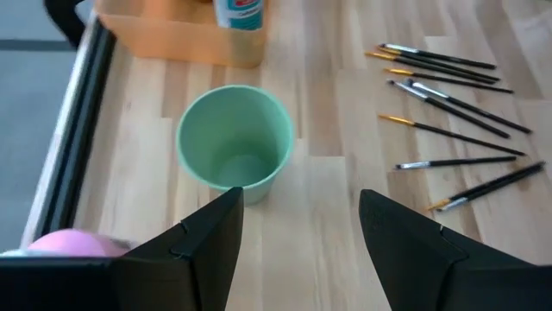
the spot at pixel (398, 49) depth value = 0.365 m
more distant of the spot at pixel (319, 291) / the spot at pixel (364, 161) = the spot at pixel (364, 161)
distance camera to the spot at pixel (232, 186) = 0.285 m
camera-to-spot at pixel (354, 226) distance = 0.281 m
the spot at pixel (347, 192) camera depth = 0.294 m
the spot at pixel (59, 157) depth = 0.280 m
